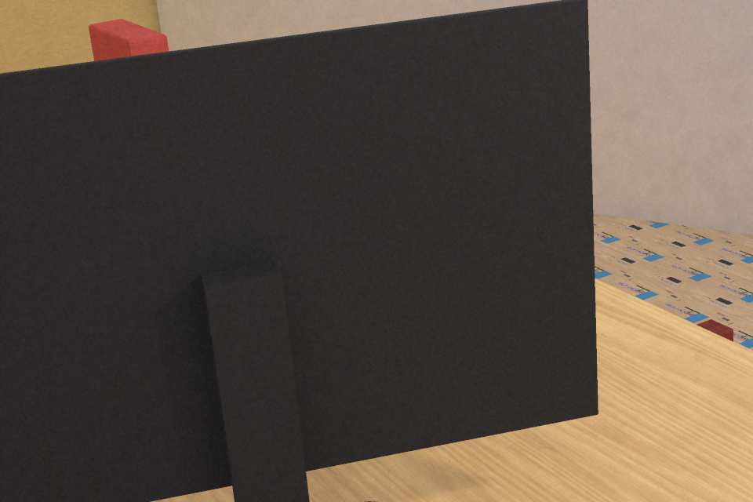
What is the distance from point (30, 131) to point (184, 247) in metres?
0.13

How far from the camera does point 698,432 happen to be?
3.862 feet

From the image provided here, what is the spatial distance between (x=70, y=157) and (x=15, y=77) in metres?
0.06

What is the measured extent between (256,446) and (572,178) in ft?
1.01

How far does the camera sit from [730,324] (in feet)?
11.06

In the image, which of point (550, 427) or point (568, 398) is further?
point (550, 427)

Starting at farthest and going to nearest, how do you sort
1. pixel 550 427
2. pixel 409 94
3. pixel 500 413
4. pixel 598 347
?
pixel 598 347 → pixel 550 427 → pixel 500 413 → pixel 409 94

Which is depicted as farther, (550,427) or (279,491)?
(550,427)

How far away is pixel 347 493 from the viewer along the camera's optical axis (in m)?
1.13

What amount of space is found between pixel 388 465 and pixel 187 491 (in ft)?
0.87

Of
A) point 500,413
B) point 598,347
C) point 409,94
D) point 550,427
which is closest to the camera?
point 409,94

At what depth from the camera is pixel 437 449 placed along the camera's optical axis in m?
1.19

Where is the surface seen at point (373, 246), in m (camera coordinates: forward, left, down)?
(0.924, 0.002, -0.003)

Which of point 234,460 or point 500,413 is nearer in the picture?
point 234,460

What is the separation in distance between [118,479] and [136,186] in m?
0.23

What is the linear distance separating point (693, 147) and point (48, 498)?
332.4cm

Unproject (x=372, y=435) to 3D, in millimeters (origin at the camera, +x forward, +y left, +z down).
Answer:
(977, 3, 144)

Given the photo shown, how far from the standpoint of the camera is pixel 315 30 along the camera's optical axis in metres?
4.67

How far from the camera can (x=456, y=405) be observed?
3.233 ft

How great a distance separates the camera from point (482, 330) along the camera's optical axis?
96.8 cm

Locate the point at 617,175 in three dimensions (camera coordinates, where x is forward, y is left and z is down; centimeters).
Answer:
(415.8, -80.1, -25.1)

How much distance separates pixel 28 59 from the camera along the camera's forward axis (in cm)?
458.5

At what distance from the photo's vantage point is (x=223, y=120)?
0.87m
